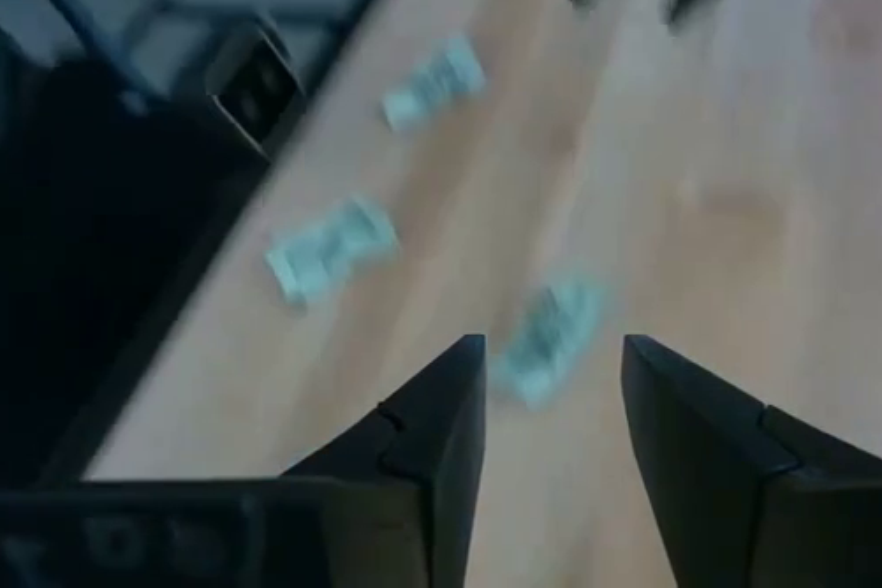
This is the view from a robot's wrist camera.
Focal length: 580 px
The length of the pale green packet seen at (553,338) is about 4.9 cm.
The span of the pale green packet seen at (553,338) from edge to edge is 2.4 cm.
